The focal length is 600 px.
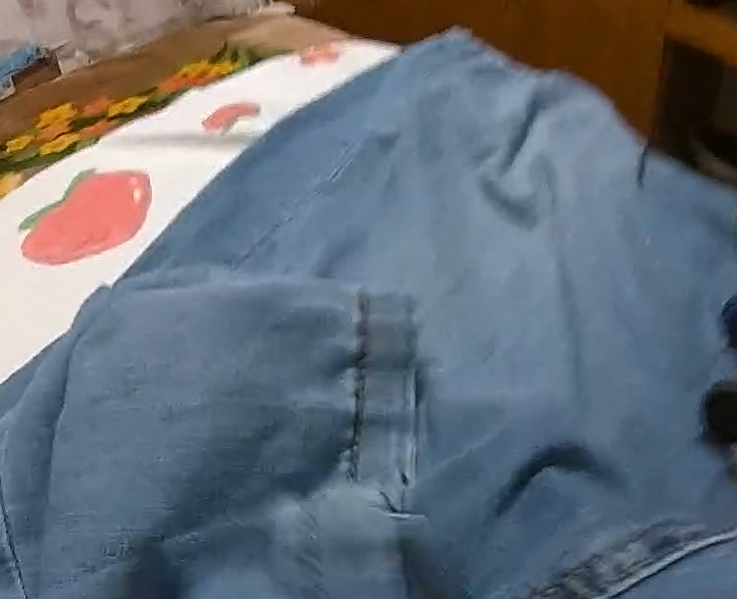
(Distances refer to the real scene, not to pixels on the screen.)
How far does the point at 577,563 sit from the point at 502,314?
0.093m

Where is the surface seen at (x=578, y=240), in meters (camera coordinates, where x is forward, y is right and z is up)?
(0.229, 0.083, 0.025)

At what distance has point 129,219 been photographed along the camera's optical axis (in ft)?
0.944

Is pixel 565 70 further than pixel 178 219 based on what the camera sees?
Yes

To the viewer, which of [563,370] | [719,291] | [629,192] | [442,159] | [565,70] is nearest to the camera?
[563,370]

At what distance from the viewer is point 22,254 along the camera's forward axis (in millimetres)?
277

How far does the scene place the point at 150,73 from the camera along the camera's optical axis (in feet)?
3.736

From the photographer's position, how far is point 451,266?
22.4 cm

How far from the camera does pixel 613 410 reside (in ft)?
0.531

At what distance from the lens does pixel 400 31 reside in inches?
66.68

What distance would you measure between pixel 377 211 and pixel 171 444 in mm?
149

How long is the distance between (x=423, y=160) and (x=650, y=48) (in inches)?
45.72

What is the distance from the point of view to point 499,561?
0.428 ft

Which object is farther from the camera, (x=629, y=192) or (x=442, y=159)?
(x=442, y=159)

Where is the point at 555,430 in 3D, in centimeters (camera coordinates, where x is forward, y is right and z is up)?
(15.3, 5.0, -3.3)

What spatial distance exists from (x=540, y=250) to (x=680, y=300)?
0.186ft

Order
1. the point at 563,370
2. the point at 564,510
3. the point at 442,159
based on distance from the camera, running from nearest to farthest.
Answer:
1. the point at 564,510
2. the point at 563,370
3. the point at 442,159

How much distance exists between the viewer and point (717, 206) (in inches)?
9.86

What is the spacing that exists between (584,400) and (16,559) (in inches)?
6.49

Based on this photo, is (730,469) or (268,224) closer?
(730,469)

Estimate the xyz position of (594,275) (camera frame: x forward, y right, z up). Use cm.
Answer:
(21.1, 8.2, 1.1)

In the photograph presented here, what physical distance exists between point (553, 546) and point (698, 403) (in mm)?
74

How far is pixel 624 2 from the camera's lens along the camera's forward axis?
1.129m
